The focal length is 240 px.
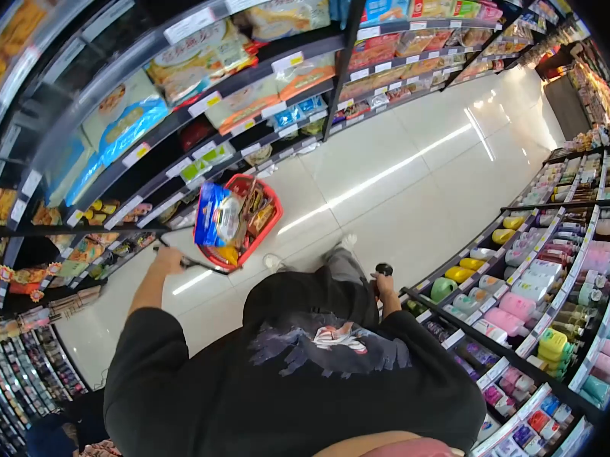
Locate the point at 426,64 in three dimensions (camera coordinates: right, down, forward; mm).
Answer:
(655, -860, 884)

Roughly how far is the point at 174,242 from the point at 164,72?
0.99 metres

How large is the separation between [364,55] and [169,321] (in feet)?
3.32

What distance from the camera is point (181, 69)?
43.2cm

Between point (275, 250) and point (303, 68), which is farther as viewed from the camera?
point (275, 250)

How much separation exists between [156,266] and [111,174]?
0.36 meters

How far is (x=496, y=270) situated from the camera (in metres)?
0.99

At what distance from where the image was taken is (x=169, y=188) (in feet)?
3.10

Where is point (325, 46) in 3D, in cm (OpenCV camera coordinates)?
(7.1, -53.4, 53.3)

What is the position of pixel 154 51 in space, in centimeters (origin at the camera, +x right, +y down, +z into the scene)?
(-27.7, -34.2, 27.8)

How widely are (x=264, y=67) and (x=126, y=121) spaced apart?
1.312 ft

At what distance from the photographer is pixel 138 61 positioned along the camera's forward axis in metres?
0.27

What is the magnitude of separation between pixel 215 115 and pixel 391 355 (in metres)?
0.79

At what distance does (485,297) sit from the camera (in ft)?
2.86

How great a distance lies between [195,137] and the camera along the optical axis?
753 millimetres

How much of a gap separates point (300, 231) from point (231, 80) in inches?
41.81

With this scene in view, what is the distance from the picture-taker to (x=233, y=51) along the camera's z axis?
455 mm

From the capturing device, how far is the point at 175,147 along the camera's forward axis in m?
0.76

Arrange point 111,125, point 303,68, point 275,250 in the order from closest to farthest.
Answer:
point 111,125 < point 303,68 < point 275,250

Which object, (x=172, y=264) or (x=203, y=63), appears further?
(x=172, y=264)

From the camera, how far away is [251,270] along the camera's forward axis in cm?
140.5

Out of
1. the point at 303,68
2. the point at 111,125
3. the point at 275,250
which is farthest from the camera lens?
the point at 275,250
